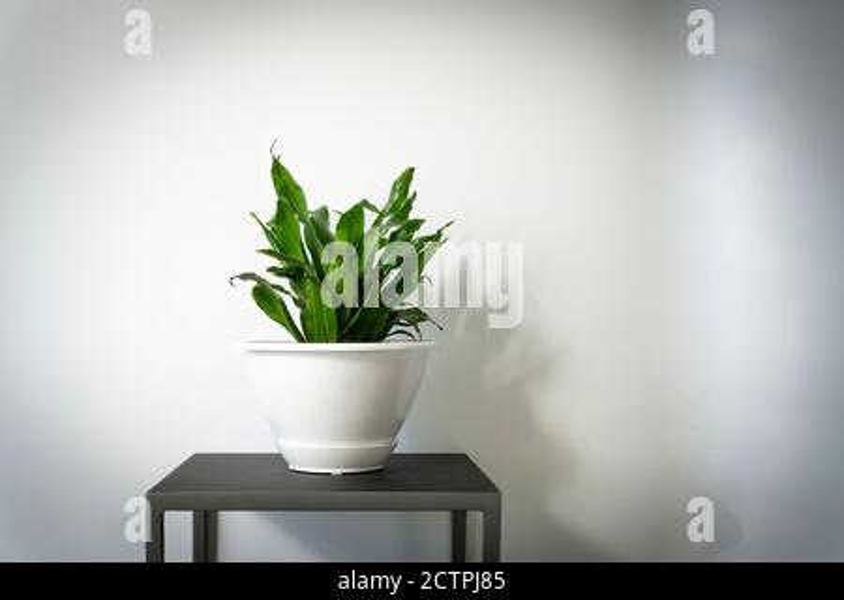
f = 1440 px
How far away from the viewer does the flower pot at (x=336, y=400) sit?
approximately 1789 millimeters
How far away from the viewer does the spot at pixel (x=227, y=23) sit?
approximately 2061 millimeters
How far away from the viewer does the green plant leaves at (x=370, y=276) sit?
approximately 1821 millimeters
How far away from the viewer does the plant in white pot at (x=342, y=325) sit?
approximately 1831 millimeters
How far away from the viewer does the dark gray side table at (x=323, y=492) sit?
approximately 1717 millimeters
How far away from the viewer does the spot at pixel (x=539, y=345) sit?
approximately 2077 millimeters
